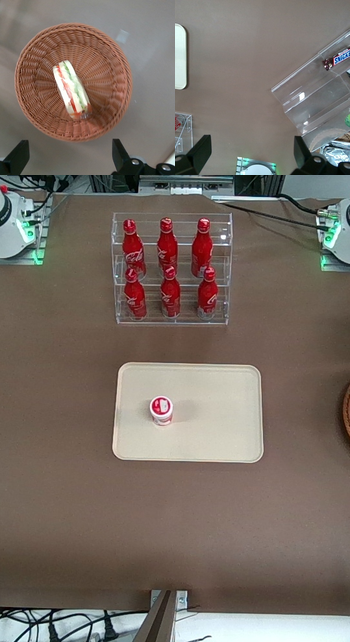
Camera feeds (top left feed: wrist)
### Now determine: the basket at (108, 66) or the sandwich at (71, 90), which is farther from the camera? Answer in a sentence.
The basket sits farther back.

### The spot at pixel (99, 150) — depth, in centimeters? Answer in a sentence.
The spot at pixel (99, 150) sits about 42.5 cm away.

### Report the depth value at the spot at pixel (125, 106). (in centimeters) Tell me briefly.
Depth: 34.3 cm.

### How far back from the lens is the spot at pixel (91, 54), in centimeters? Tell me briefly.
Looks like 37.2 cm.

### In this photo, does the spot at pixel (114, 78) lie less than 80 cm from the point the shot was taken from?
Yes

